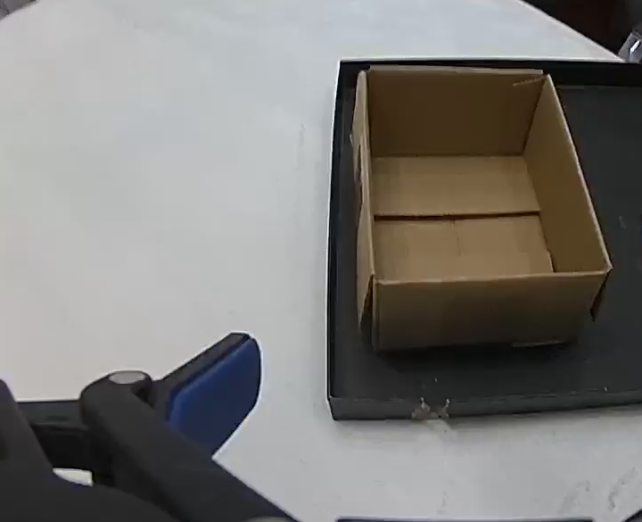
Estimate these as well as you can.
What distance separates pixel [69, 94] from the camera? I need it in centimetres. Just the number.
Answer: 67.8
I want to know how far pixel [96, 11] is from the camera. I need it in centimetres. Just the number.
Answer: 77.1
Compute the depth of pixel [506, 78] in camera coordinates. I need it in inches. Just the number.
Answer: 19.7
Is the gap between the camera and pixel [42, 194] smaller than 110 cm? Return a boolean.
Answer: True
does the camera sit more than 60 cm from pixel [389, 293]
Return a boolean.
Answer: False
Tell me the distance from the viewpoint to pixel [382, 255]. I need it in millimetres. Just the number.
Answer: 513
